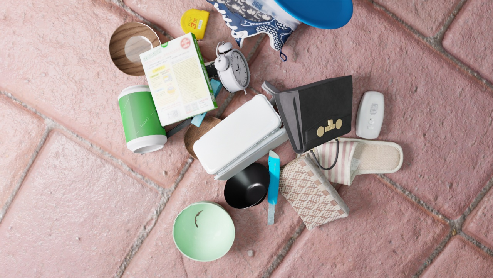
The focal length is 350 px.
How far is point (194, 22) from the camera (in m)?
0.788
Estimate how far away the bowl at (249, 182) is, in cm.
85.5
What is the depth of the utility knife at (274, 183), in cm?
85.9
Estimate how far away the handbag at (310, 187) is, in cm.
85.6
